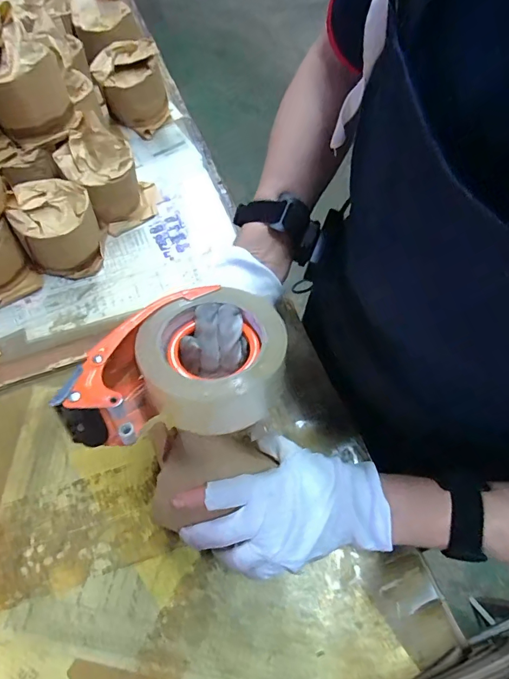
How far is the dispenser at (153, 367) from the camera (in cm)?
34.1
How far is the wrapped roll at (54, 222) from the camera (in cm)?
53.9
